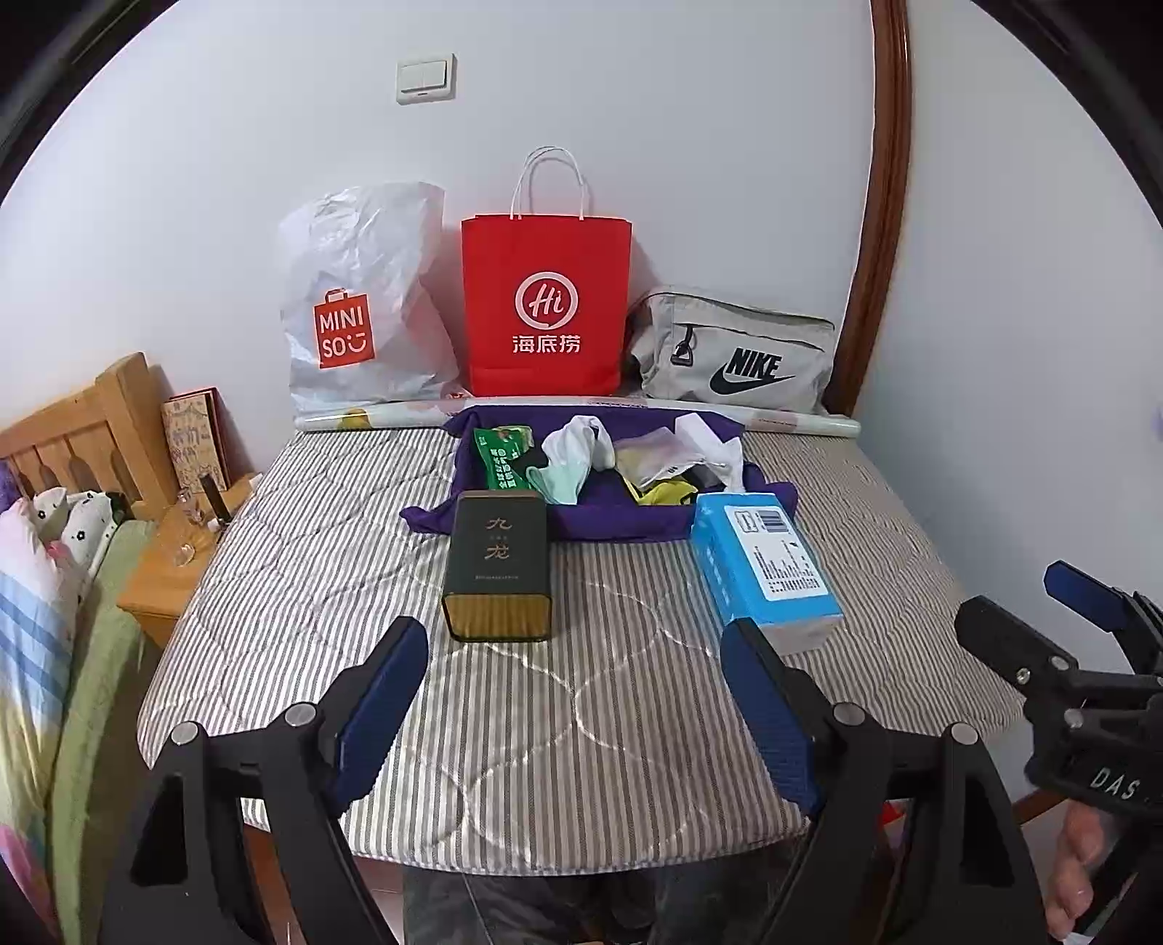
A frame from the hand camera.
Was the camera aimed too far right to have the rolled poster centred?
no
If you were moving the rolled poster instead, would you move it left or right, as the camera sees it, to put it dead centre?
left
